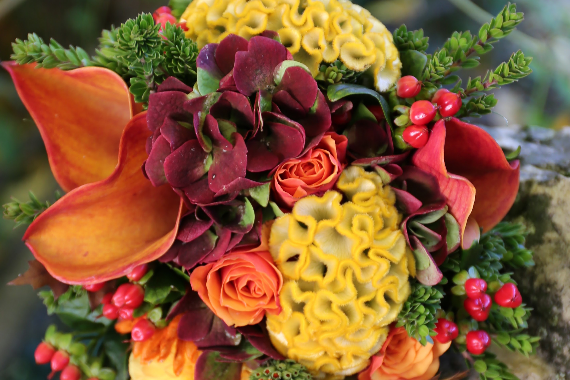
how far is the orange calla lily at <107, 219> from the floral bouquet at <272, 214> in real life
[inches] 3.3 in
Checking: how far is the burgundy hydrangea at <233, 119> from my camera right now? [inches] 15.8 in
Along the viewing direction, how far away is the floral bouquet at <272, 214>? [inches] 16.2 in
How far is the burgundy hydrangea at <233, 119> to the surface at <413, 48>? [inches] 4.3 in
The surface at <554, 209> is how far from the camera? [inches] 19.0 in
Find the depth of the surface at <451, 197>. [inches] 15.8 in
How far away does the orange calla lily at <107, 219> sit from the point where this was shot? [inches] 16.7 in
what depth is the surface at <107, 143> at
[inches] 17.8 in
